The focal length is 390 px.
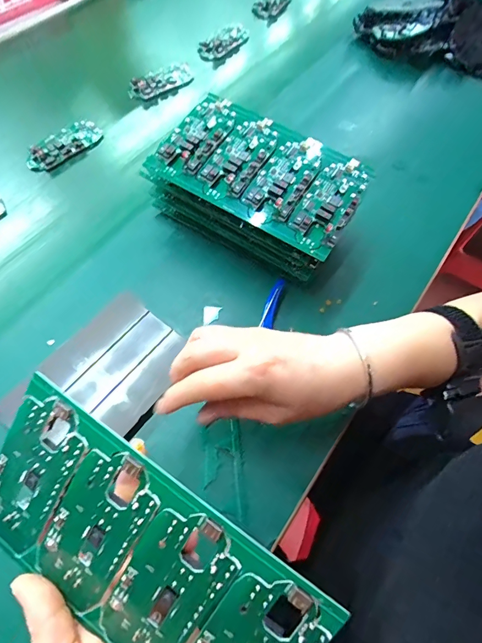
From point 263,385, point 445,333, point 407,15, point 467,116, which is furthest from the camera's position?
point 467,116

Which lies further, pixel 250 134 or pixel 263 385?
pixel 250 134

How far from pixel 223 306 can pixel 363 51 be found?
18.44 inches

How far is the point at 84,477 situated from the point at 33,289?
0.263 meters

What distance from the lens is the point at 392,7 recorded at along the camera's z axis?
611mm

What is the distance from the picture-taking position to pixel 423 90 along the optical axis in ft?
2.115

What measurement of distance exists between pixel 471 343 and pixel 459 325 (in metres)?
0.017

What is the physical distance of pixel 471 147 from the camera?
0.898m

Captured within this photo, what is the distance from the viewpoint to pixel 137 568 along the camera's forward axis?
0.198 m

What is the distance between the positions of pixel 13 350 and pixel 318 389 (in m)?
0.308

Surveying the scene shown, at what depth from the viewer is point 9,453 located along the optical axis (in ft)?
0.724

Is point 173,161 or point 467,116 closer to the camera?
point 173,161

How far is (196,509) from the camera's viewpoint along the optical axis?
18.5cm

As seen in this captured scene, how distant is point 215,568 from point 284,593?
34 mm

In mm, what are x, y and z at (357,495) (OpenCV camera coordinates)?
(113, 169, 378)

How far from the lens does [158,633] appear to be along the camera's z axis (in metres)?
0.199

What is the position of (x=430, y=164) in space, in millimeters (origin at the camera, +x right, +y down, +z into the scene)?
(449, -371, 920)

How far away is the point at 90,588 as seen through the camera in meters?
0.210

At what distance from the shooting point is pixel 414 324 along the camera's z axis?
310 millimetres

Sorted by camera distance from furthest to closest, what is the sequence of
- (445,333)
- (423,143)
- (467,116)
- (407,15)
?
(423,143) → (467,116) → (407,15) → (445,333)

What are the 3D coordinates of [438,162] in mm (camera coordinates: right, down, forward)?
(470, -378, 926)

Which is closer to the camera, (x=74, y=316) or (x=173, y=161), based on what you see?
(x=173, y=161)

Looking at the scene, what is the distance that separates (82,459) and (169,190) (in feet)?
0.877
